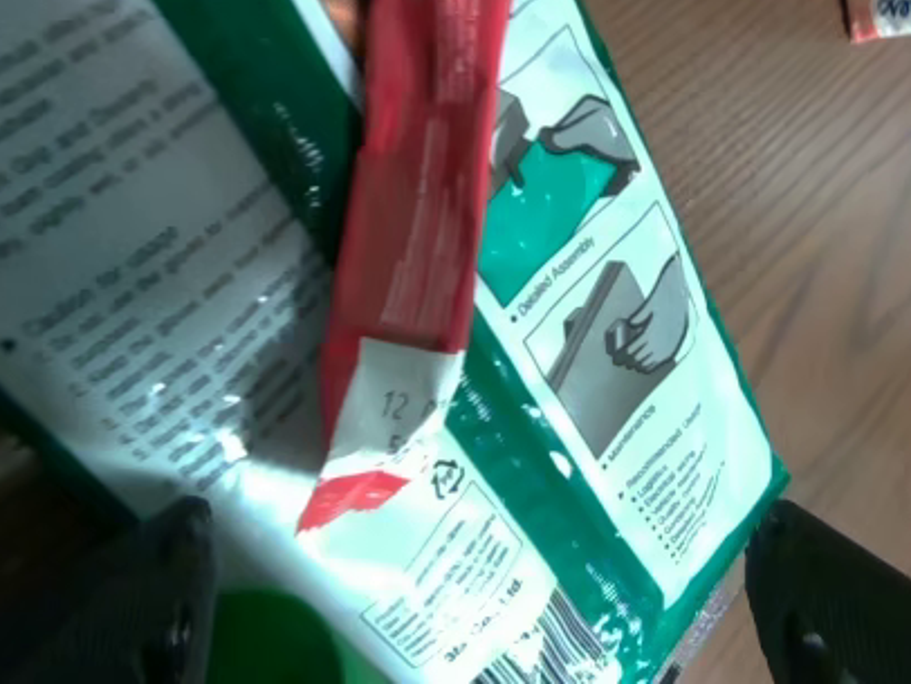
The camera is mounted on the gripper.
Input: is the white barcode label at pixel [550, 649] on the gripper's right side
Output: yes
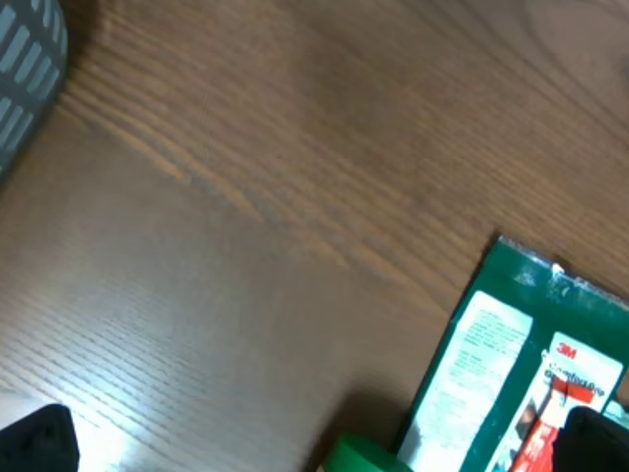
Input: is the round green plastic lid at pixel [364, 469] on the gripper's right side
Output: yes
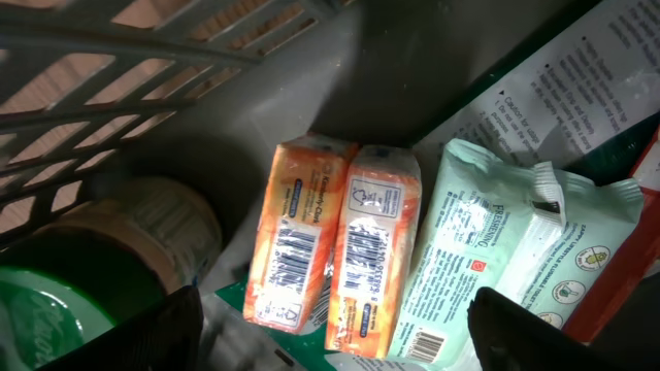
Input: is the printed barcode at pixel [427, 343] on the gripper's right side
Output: yes
